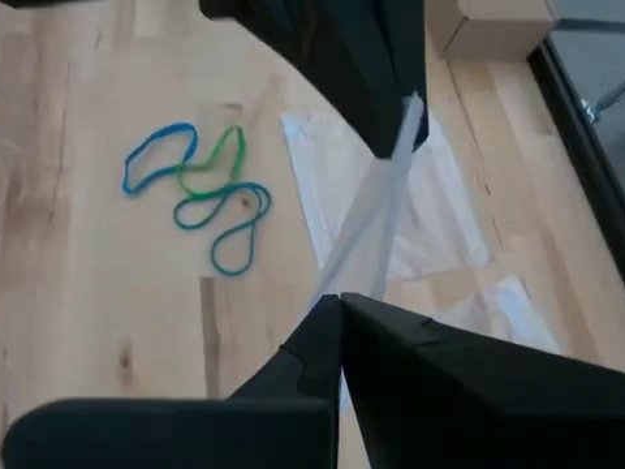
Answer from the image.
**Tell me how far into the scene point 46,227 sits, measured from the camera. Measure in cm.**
About 29.4 cm.

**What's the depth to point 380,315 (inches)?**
About 3.4 in from the camera.

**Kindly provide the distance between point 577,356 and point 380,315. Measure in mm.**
It's about 329 mm.

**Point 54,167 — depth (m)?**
0.313 m, roughly.

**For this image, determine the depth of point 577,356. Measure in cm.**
Looks like 33.8 cm.

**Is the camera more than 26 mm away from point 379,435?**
yes

